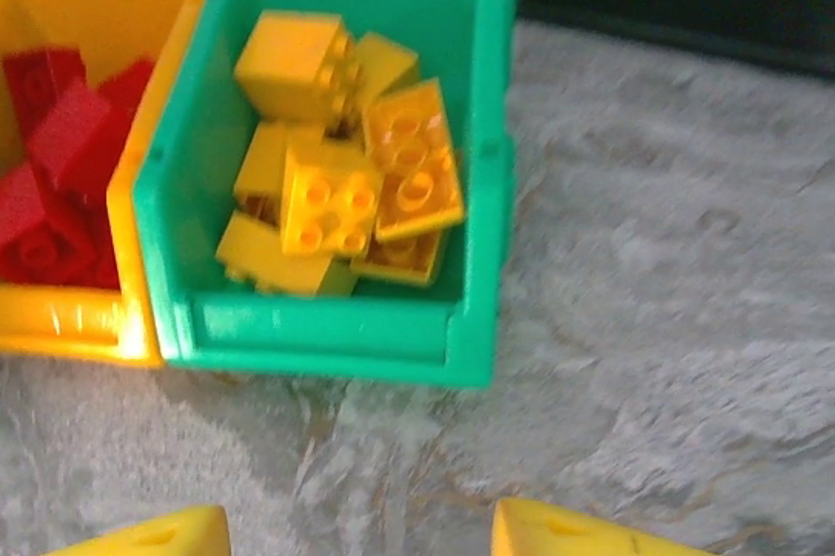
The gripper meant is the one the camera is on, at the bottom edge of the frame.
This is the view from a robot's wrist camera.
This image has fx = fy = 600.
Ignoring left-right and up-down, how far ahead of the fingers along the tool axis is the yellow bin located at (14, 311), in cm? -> Approximately 14.3 cm.
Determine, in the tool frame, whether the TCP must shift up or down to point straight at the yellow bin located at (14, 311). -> For pointing at the yellow bin located at (14, 311), the required vertical shift in the gripper's frame is down.
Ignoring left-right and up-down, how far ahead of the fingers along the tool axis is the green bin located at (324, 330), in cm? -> Approximately 11.3 cm.
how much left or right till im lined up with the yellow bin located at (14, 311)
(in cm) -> 13.5 cm left to line up with the yellow bin located at (14, 311).
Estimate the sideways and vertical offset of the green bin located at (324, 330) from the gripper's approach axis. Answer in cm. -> The alignment correction needed for the green bin located at (324, 330) in the end effector's frame is 1.1 cm left and 2.4 cm down.
